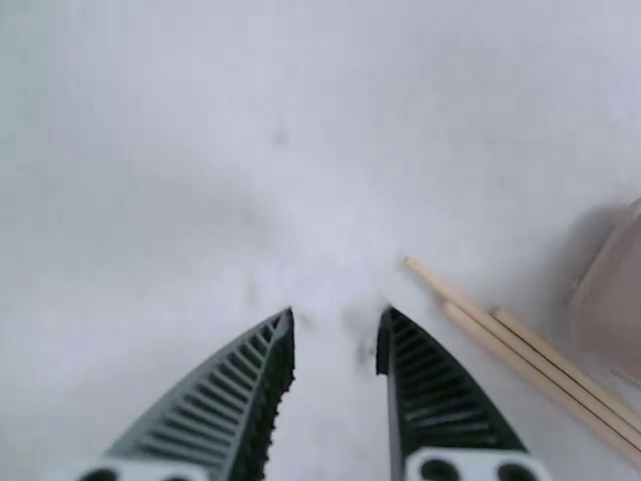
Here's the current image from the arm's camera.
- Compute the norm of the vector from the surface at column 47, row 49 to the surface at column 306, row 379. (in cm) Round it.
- 18 centimeters
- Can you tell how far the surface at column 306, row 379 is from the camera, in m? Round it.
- 0.19 meters
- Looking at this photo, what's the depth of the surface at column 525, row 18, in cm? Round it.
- 21 centimeters
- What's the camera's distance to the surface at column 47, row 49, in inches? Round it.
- 7 inches
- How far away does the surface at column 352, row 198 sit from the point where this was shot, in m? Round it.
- 0.20 meters
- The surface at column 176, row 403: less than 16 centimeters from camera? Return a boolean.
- true
